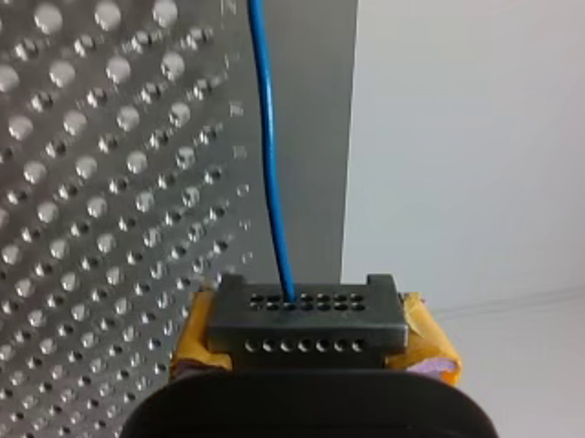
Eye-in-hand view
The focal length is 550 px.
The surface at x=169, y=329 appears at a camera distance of 29 cm.
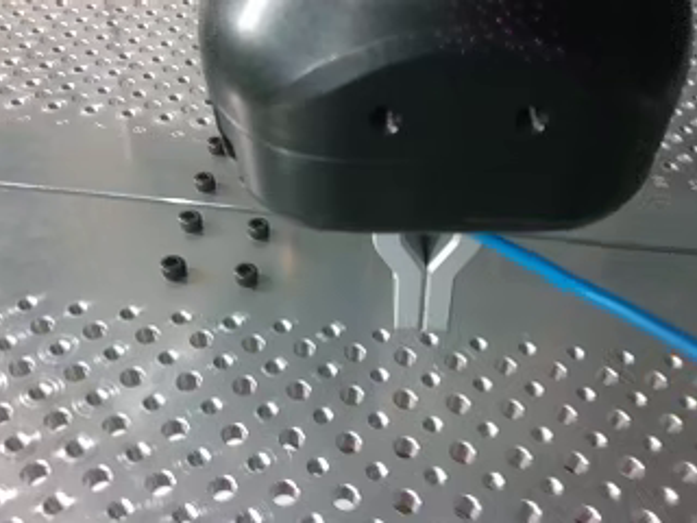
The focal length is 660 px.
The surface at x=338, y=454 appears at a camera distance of 23 cm.
